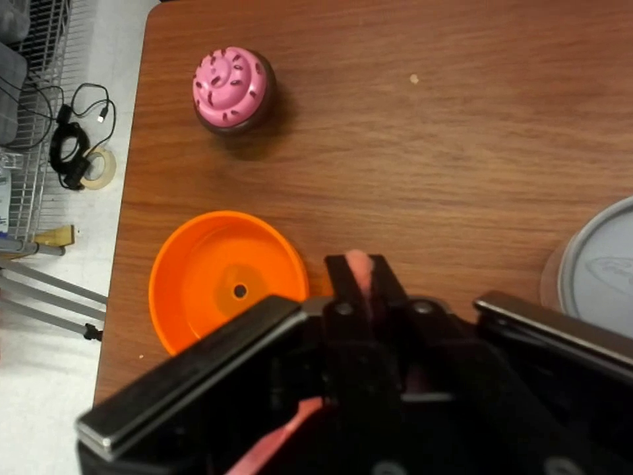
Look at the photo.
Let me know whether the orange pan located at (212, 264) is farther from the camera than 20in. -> No.
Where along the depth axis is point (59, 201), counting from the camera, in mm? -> 1288mm.
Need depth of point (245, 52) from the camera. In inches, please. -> 10.3in.
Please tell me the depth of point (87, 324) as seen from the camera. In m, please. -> 1.127m.
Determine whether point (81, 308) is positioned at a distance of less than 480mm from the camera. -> No.
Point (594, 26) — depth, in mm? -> 250mm.
